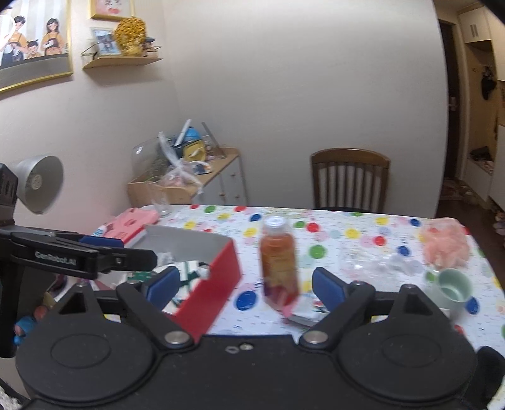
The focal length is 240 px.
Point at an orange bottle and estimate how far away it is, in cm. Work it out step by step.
Location: (281, 289)
Edge pixels: (261, 264), (295, 261)
Size in pixels = √((295 − 261)² + (264 − 261)²) = 34 px
Real size ≈ 5.4 cm
Distance = focal length × real size ÷ size in pixels = 240 × 5.4 ÷ 34 = 38.1 cm
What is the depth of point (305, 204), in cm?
141.4
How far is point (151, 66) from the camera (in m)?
1.031
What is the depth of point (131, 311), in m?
0.073
